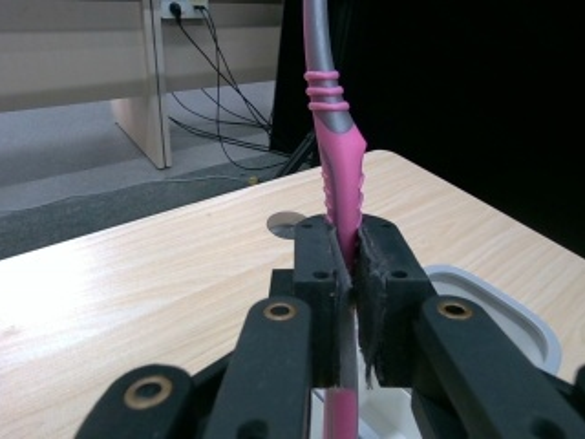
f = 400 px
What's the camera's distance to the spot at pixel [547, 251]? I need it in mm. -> The camera is 429 mm from the spot at pixel [547, 251].
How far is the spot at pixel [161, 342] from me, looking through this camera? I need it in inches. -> Estimated at 11.6 in.
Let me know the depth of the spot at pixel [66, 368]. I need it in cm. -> Close to 27.1 cm.
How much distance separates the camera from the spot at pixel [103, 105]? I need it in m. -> It's about 2.103 m away.
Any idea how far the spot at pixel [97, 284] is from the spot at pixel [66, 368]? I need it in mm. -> Around 77 mm.
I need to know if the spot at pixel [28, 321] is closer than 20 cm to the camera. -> no
